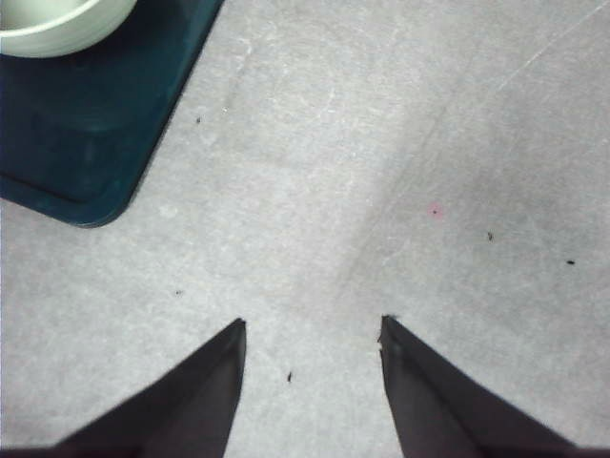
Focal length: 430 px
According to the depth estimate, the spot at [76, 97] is 26 cm from the camera.
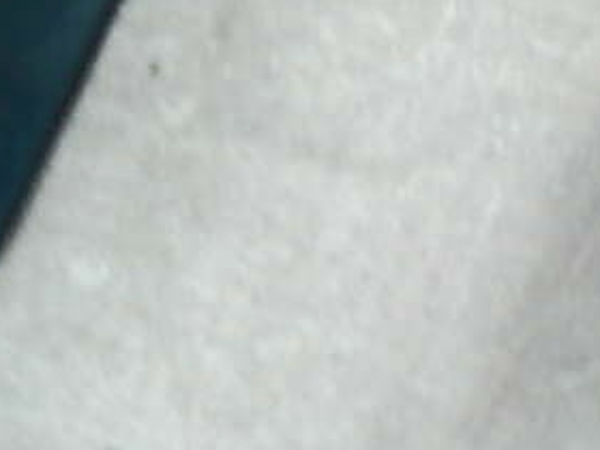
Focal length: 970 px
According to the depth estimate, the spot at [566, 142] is 27 cm from the camera.
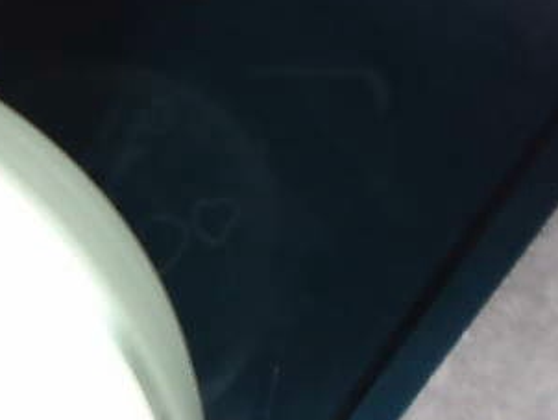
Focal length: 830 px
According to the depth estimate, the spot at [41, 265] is 14 cm from the camera.
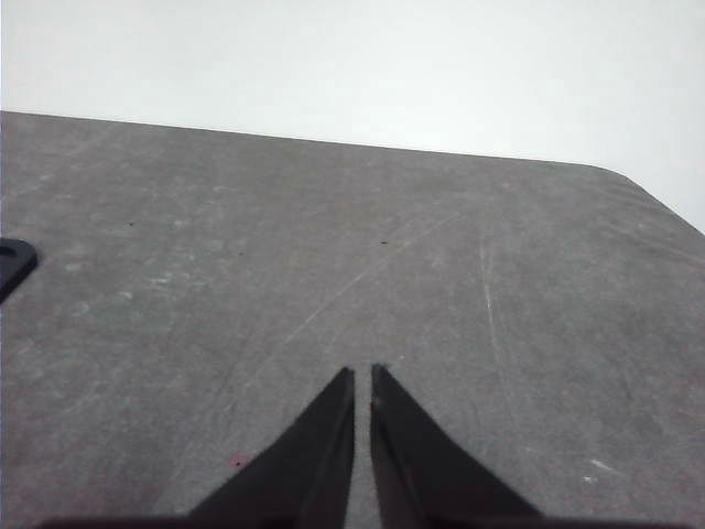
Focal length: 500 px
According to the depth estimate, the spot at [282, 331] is 34 cm from the camera.
